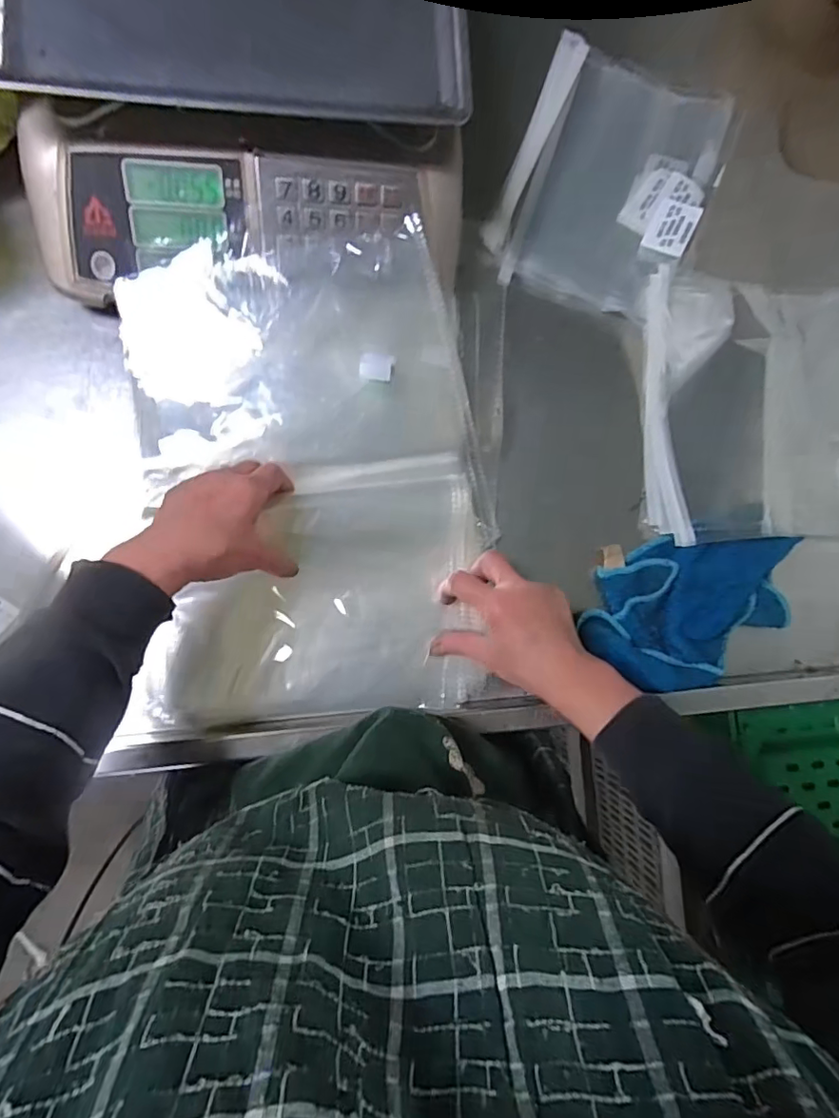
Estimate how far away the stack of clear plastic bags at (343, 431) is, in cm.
44.4
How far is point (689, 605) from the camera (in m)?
0.47
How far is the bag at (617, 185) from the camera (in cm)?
52.8
